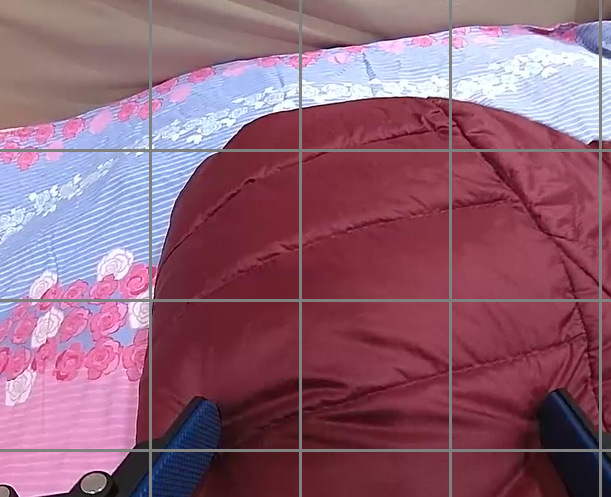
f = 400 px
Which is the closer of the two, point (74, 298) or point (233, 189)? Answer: I'd say point (233, 189).
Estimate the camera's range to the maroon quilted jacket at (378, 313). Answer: Looks like 10.4 cm.
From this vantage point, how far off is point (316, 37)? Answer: Close to 44.0 cm.
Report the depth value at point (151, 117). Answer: Point (151, 117) sits about 43.3 cm away.
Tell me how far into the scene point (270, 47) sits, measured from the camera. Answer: About 44.3 cm.
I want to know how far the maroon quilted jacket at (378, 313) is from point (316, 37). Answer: About 43.4 cm.
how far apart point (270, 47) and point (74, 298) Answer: About 35.0 cm.
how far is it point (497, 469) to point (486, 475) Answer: Straight line: 0.3 cm.
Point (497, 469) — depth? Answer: It's about 7.8 cm away.
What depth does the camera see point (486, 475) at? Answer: 7.7 cm.
